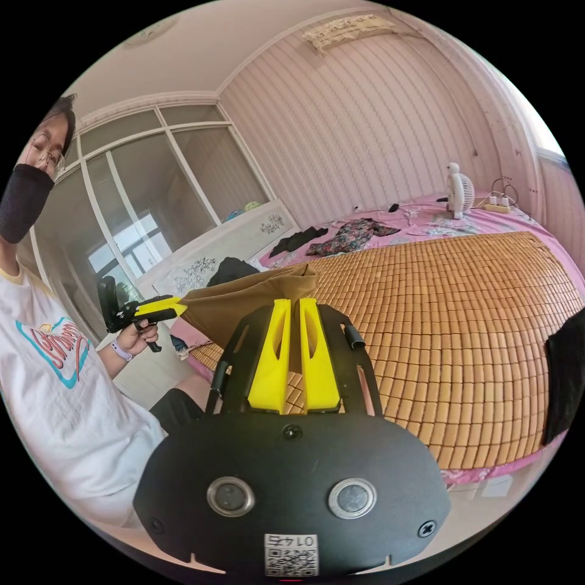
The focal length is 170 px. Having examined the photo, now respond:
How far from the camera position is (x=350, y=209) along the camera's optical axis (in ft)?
5.426

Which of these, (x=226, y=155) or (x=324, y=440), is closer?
(x=324, y=440)

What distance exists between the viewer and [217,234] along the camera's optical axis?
4.559 feet

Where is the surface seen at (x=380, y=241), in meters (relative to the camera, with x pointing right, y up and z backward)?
(0.472, 0.295, -0.807)

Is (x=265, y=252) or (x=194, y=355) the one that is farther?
(x=265, y=252)

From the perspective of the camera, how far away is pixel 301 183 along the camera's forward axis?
1.707 m

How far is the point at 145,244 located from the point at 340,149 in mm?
1981

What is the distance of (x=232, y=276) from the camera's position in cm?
104.7

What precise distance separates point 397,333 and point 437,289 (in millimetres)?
200

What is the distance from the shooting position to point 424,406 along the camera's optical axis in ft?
0.681

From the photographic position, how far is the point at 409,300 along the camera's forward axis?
1.371 ft

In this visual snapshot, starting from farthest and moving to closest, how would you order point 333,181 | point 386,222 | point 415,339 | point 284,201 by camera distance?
1. point 284,201
2. point 333,181
3. point 386,222
4. point 415,339

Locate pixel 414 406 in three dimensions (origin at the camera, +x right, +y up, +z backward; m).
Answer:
(0.216, -0.191, -0.218)

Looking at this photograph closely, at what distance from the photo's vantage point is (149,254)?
1.103m

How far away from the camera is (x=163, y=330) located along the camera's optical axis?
1.130 metres

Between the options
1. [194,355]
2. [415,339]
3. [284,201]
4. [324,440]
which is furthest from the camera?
[284,201]

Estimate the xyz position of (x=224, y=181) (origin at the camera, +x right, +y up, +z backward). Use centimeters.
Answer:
(-78.7, 137.2, -166.4)

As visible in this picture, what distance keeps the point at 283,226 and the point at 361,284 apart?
1577 mm

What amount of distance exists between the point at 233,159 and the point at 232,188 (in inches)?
17.24

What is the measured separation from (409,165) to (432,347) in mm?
1694

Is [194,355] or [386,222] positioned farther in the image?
[386,222]

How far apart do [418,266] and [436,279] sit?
0.342ft

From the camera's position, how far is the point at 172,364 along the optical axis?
3.750 feet
